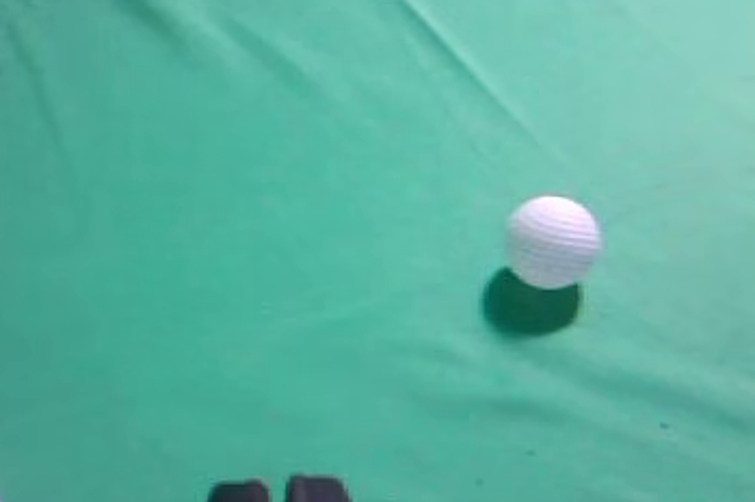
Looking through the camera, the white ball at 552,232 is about 445 mm away.
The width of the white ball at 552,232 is 37 mm.
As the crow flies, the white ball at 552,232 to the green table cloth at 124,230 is 204 mm.
